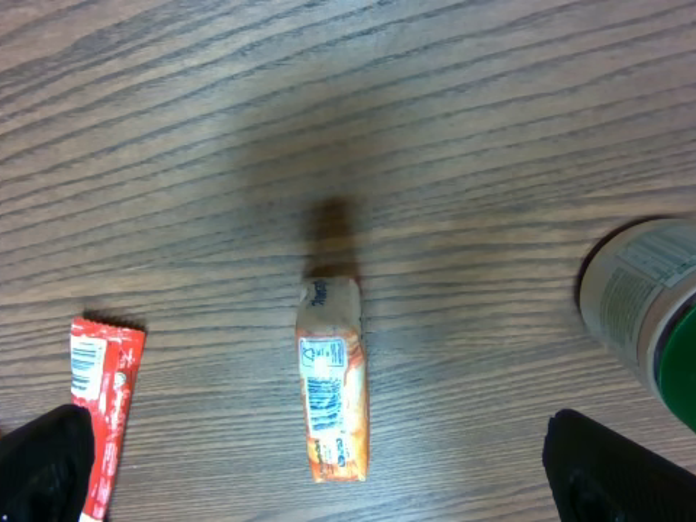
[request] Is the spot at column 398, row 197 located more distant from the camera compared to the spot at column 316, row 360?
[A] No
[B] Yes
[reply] B
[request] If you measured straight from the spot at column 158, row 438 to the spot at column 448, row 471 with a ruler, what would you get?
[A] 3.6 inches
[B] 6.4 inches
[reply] B
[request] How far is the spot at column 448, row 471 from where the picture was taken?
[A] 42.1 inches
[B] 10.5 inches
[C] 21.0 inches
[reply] B
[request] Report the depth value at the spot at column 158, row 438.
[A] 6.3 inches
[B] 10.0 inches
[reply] B
